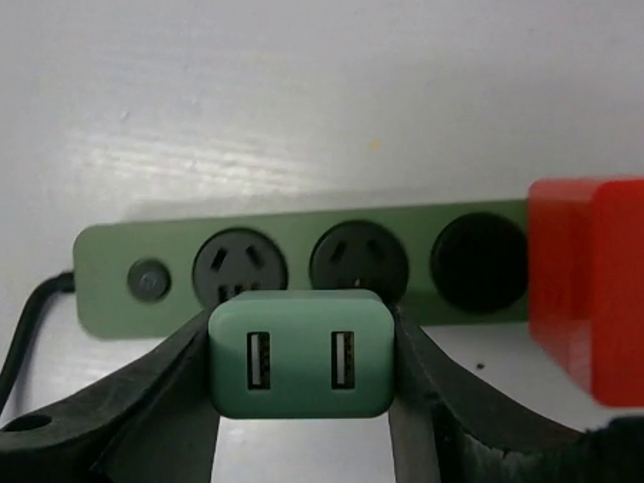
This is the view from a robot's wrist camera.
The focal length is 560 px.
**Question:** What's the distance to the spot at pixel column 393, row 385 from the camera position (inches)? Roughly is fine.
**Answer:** 5 in.

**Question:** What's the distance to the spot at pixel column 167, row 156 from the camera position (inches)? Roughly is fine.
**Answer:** 9 in.

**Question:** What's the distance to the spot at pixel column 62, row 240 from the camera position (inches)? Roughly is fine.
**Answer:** 10 in.

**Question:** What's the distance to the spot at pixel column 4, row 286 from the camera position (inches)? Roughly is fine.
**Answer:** 10 in.

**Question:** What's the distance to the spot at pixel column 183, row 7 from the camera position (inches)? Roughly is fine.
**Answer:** 9 in.

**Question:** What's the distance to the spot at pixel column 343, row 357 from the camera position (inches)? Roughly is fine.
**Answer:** 5 in.

